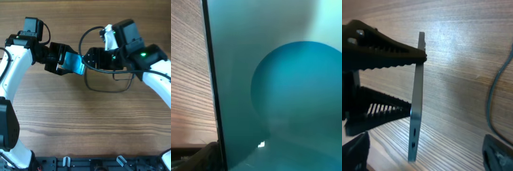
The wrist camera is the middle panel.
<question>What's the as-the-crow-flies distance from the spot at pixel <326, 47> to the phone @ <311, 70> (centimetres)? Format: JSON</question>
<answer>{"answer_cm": 0.9}</answer>
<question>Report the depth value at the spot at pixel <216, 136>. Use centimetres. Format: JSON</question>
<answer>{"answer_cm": 53.4}</answer>
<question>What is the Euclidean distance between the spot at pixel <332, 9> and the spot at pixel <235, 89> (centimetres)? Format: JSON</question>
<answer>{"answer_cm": 4.3}</answer>
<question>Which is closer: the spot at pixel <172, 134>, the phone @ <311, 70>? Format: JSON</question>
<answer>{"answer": "phone @ <311, 70>"}</answer>
